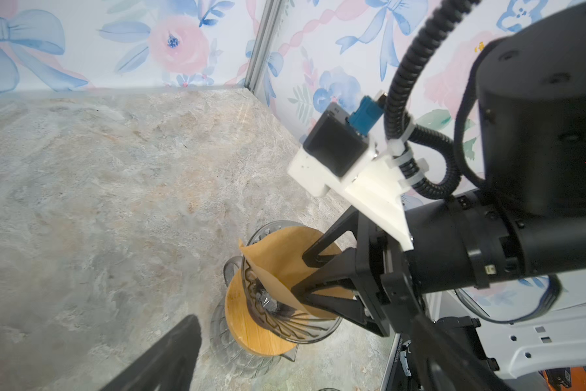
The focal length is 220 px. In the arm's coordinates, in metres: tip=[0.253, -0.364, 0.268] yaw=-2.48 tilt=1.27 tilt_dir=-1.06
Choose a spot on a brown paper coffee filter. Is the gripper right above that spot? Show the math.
Brown paper coffee filter: pixel (275, 255)
Where the gripper would land: below the image
Gap right in the image ~ 0.012 m
Gap up in the image ~ 0.085 m
Image right, in the arm's axes = (cos(yaw), sin(yaw)) = (cos(-2.48), sin(-2.48)) = (-0.789, -0.614)
Image up, in the arm's axes = (-sin(yaw), cos(yaw)) = (0.614, -0.789)
Move = gap right * image right + gap up * image up = 0.012 * (-0.789, -0.614) + 0.085 * (0.614, -0.789) = (0.043, -0.074) m
Goal = tip + move = (0.253, -0.364) + (0.043, -0.074) = (0.296, -0.438) m
Distance to move = sqrt(0.043**2 + (-0.074)**2) = 0.086 m
Lined up (within 0.02 m)? 0.086 >= 0.02, so no
